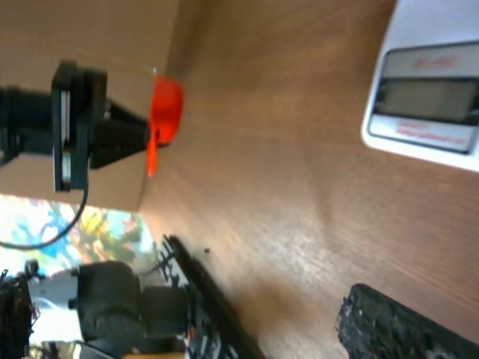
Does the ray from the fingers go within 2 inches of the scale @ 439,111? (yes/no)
no
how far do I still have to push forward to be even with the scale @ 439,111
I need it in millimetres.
107 millimetres
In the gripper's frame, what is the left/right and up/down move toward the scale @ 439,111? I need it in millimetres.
137 millimetres to the right, 31 millimetres up
